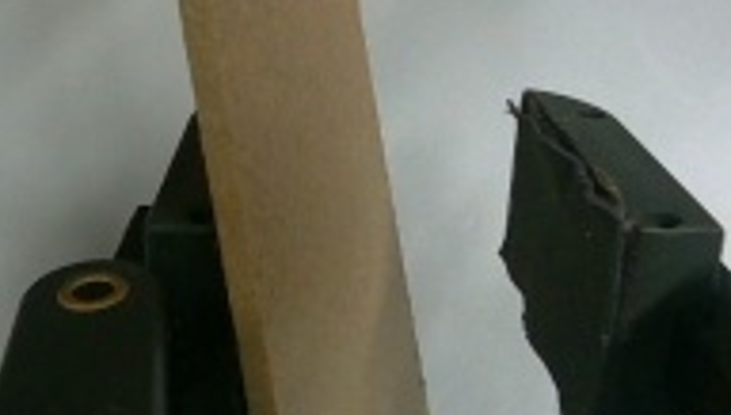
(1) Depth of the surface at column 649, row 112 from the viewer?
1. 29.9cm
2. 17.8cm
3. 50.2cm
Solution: 2. 17.8cm
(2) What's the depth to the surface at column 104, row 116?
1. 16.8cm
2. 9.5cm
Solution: 1. 16.8cm
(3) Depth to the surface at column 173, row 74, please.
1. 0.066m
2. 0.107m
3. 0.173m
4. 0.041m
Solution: 3. 0.173m
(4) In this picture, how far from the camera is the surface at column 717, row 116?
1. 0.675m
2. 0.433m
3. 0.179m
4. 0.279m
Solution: 3. 0.179m
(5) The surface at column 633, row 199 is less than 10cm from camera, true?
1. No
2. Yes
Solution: 2. Yes
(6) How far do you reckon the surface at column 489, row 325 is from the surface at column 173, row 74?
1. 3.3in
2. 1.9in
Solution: 1. 3.3in
